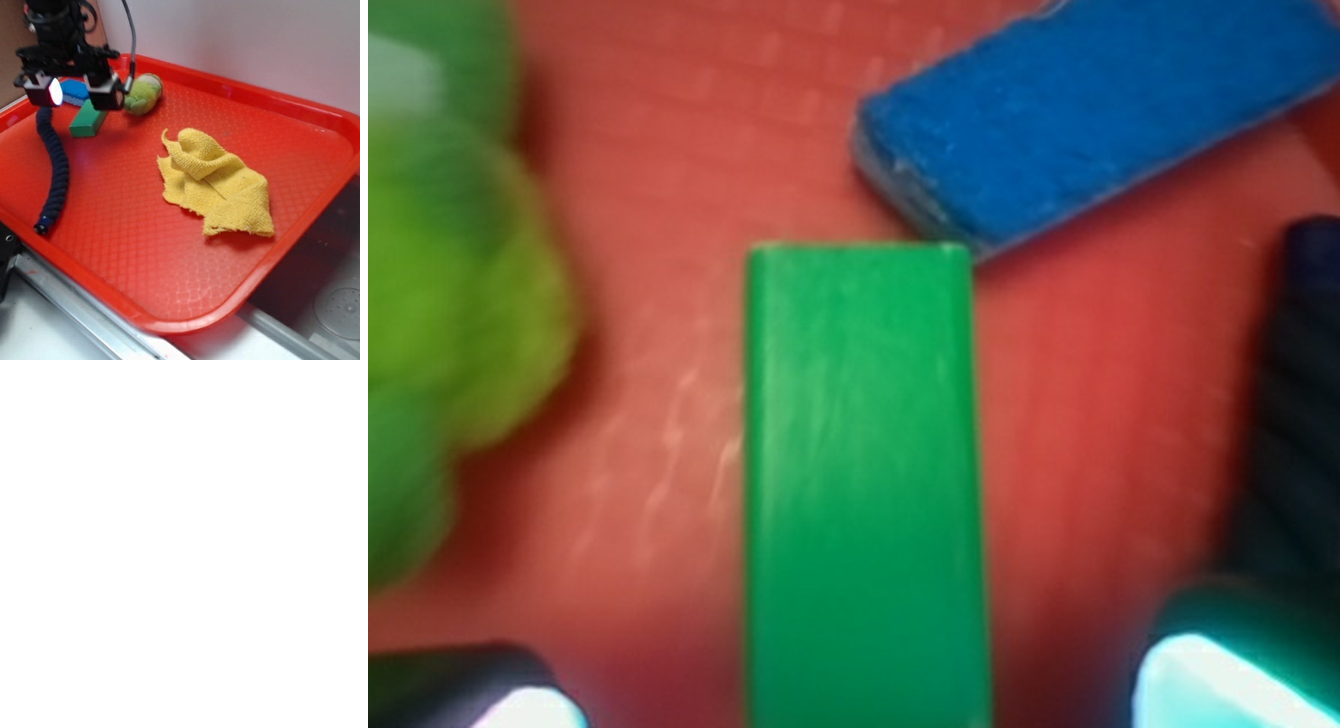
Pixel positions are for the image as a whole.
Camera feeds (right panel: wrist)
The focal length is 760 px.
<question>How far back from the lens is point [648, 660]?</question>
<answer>9.7 centimetres</answer>
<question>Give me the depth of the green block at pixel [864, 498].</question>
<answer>9.0 centimetres</answer>
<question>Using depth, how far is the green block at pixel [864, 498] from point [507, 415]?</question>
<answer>4.2 centimetres</answer>
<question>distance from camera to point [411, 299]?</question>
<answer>7.8 centimetres</answer>
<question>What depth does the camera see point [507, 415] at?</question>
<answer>8.7 centimetres</answer>
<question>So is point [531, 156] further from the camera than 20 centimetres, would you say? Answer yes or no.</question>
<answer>No</answer>
